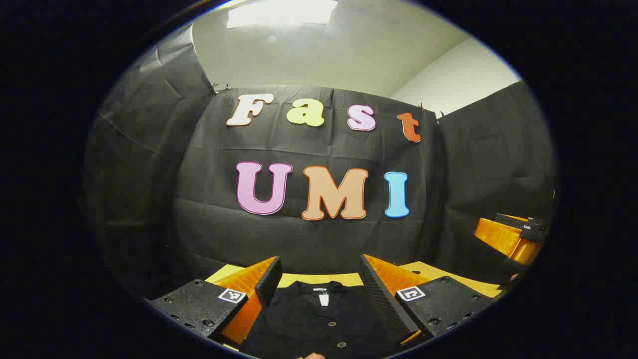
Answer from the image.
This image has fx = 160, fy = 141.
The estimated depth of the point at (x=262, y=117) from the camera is 83 centimeters.
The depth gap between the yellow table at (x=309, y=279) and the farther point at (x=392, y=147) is 25 centimeters.
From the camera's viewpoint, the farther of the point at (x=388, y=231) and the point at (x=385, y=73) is the point at (x=385, y=73).
